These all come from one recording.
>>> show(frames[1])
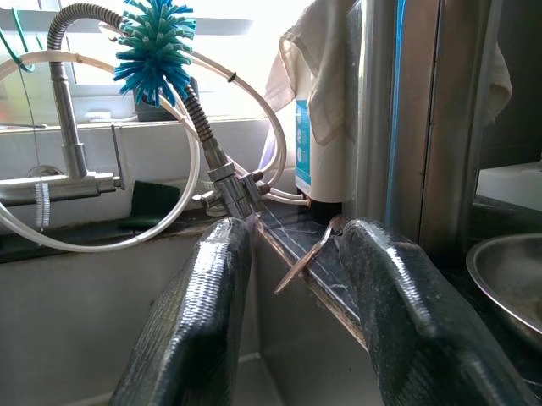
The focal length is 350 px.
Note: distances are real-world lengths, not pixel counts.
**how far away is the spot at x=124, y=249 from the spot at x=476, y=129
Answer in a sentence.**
The spot at x=476, y=129 and the spot at x=124, y=249 sit about 403 mm from each other.

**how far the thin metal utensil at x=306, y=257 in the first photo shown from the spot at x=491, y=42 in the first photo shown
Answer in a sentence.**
The straight-line distance between the thin metal utensil at x=306, y=257 in the first photo shown and the spot at x=491, y=42 in the first photo shown is 245 mm.

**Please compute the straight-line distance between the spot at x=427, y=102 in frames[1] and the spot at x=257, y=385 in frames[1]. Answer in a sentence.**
The distance separating the spot at x=427, y=102 in frames[1] and the spot at x=257, y=385 in frames[1] is roughly 425 mm.

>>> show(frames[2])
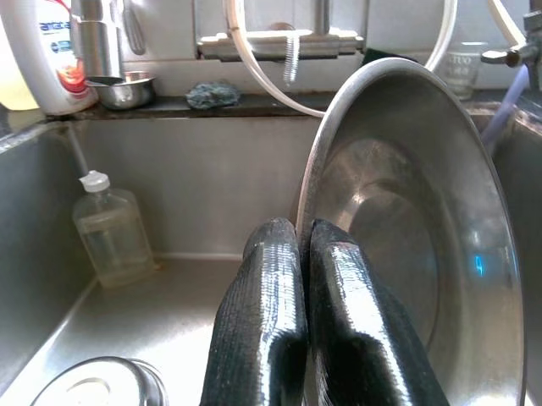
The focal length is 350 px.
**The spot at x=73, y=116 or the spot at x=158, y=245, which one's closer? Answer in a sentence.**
Depth-wise, of the spot at x=158, y=245 and the spot at x=73, y=116, the nearer is the spot at x=73, y=116.

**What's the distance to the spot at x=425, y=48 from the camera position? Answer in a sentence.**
In this image, the depth of the spot at x=425, y=48 is roughly 389 mm.

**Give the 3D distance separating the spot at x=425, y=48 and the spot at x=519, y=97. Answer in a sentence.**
As the crow flies, the spot at x=425, y=48 to the spot at x=519, y=97 is 114 mm.

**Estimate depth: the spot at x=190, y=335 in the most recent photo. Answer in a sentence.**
In camera coordinates, the spot at x=190, y=335 in the most recent photo has a depth of 412 mm.

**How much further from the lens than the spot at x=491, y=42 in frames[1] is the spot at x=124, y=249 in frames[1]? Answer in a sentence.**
Measured from the camera, the spot at x=124, y=249 in frames[1] sits behind the spot at x=491, y=42 in frames[1] by 144 mm.

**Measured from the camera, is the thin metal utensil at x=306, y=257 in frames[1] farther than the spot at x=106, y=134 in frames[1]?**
Nope

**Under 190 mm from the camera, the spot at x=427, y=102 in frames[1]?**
Nope

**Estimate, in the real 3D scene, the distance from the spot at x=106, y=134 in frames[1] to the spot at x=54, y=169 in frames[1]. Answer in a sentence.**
In the real scene, the spot at x=106, y=134 in frames[1] and the spot at x=54, y=169 in frames[1] are separated by 80 mm, point to point.

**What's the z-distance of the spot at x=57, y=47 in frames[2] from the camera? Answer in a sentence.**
The distance from the camera to the spot at x=57, y=47 in frames[2] comes out to 391 mm.

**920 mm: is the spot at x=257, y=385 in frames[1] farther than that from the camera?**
Nope

